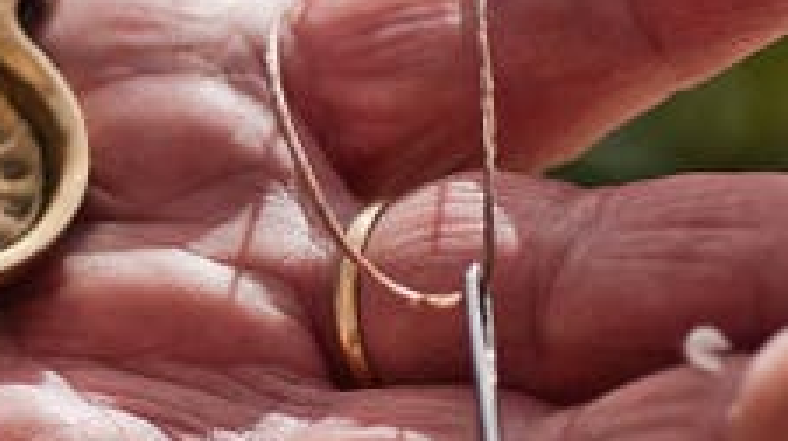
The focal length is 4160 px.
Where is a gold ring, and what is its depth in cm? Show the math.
Location: (351, 302)
Edges: (348, 383), (369, 204)
Size in the image = √((369 - 348)² + (383 - 204)²) = 180 px
Physical size ≈ 1.8 cm
Depth = focal length × physical size / size in the image = 4160 × 1.8 / 180 = 41.6 cm
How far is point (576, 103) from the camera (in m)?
0.436
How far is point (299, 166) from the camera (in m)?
0.438
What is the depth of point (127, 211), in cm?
44.3
